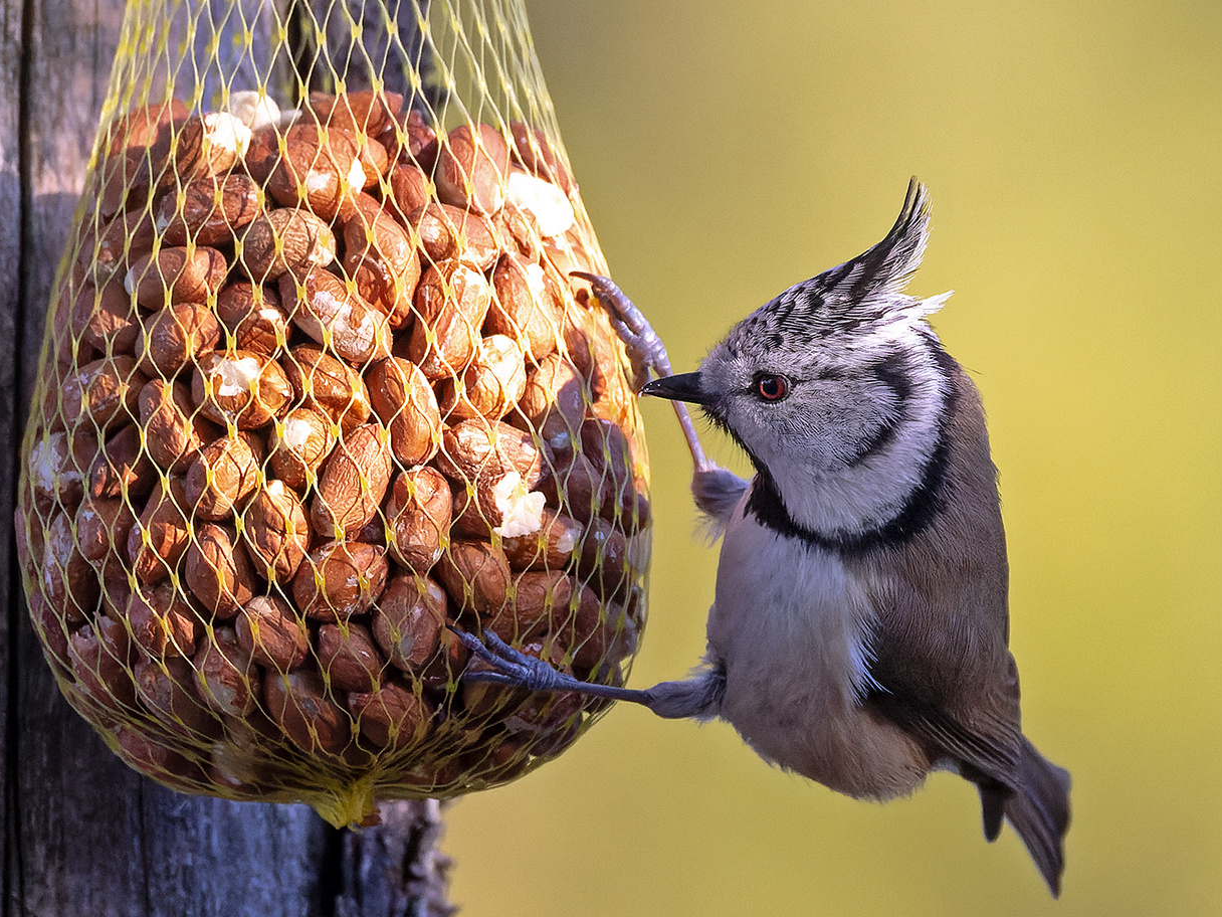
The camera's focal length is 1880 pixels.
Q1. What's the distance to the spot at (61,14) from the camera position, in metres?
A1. 0.336 m.

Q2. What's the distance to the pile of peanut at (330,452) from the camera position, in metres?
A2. 0.289 m.

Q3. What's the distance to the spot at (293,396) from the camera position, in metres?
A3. 0.290 m.

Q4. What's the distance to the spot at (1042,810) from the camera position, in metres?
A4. 0.394 m.

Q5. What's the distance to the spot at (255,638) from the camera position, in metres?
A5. 0.286 m.

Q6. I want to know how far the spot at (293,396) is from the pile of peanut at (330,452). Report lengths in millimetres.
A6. 10 mm.

